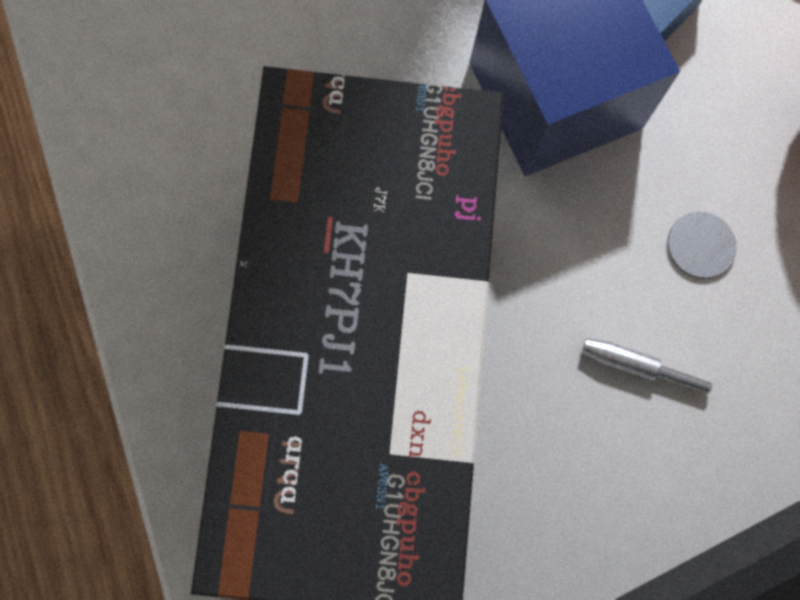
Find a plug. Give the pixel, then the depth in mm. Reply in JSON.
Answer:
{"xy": [640, 364], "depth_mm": 368}

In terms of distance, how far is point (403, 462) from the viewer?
28.7cm

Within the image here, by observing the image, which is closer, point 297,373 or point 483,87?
point 297,373

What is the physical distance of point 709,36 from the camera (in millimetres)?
406

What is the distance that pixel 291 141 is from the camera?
0.31m

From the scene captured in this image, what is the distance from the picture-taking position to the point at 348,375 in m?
0.29

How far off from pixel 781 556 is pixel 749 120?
0.17 m

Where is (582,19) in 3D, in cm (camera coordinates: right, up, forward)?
(5.5, 8.5, 35.6)

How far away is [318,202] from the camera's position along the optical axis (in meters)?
0.30

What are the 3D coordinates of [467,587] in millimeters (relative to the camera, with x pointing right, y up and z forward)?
(20, -87, 356)

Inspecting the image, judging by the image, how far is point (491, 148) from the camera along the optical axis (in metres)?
0.31

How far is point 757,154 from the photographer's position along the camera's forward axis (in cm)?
39.6

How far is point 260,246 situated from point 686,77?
18.0 centimetres

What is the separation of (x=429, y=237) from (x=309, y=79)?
53 mm

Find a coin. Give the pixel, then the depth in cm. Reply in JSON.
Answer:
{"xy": [701, 245], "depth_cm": 38.5}

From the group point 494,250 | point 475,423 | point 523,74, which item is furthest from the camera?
point 494,250

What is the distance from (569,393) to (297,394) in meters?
0.12

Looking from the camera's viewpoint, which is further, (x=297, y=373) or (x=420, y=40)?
(x=420, y=40)

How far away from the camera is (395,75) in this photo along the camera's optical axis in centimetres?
39.6
